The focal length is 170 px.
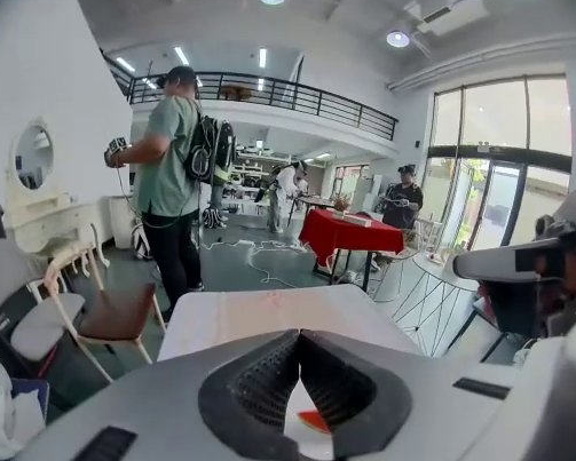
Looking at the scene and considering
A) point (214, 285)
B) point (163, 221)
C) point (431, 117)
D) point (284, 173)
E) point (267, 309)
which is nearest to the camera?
point (267, 309)

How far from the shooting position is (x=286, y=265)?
207.6 centimetres

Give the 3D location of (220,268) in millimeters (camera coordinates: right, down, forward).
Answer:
(-762, 419, 1844)

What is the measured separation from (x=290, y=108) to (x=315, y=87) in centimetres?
95.5

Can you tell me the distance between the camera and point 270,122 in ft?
13.18

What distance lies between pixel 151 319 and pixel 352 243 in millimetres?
1688

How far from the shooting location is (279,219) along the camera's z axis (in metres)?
3.26

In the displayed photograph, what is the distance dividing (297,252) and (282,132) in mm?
3778

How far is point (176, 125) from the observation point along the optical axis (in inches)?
28.97

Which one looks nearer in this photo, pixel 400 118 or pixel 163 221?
pixel 163 221

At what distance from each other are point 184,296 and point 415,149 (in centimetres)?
572.1

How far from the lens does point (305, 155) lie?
6.18m

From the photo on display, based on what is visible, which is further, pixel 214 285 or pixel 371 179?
pixel 371 179

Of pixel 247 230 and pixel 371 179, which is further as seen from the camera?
pixel 371 179

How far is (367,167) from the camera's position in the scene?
5.57 metres

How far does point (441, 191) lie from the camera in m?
3.38

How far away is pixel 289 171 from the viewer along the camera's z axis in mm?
2974

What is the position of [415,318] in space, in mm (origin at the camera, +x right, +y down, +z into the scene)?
(1195, 822, 1264)

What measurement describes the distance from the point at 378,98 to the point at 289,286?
19.827 feet

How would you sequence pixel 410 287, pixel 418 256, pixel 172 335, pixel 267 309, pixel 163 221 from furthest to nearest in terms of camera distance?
1. pixel 410 287
2. pixel 418 256
3. pixel 163 221
4. pixel 267 309
5. pixel 172 335

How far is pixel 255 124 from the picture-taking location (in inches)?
156.74

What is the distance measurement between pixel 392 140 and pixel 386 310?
17.947 feet

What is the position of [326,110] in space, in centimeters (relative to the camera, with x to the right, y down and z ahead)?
(103.6, -334.6, 419.8)
